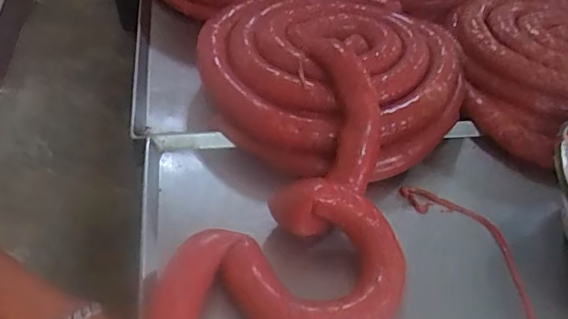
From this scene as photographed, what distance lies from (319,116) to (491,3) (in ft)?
1.16

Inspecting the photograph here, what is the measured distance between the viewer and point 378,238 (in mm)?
490

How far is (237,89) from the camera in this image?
59.1cm

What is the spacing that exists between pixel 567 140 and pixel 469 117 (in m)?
0.15

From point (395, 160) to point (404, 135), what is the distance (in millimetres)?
31

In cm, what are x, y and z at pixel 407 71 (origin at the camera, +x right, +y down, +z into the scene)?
(15.0, -10.6, 62.2)

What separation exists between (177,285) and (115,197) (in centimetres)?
122.2

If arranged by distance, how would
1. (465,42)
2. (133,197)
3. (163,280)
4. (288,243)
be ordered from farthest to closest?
(133,197), (465,42), (288,243), (163,280)

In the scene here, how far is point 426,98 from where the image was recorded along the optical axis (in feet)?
1.93

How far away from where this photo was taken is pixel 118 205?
1.61 meters

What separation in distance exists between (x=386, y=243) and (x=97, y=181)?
132.4 cm

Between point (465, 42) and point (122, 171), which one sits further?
point (122, 171)

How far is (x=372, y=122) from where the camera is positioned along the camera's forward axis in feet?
1.77

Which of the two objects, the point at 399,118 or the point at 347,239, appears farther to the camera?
the point at 399,118

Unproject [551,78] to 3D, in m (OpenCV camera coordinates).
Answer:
(0.337, -0.101, 0.644)

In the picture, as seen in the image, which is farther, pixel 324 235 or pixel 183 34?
pixel 183 34

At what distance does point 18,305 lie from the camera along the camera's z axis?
353 millimetres

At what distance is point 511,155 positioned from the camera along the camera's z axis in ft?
2.04

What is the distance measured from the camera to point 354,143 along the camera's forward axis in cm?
55.2

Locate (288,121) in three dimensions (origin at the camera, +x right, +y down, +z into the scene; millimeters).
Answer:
(5, -42, 574)

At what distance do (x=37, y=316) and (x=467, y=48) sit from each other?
22.40 inches

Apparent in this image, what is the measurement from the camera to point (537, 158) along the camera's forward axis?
61.0cm

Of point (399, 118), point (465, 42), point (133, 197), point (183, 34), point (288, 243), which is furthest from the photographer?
point (133, 197)
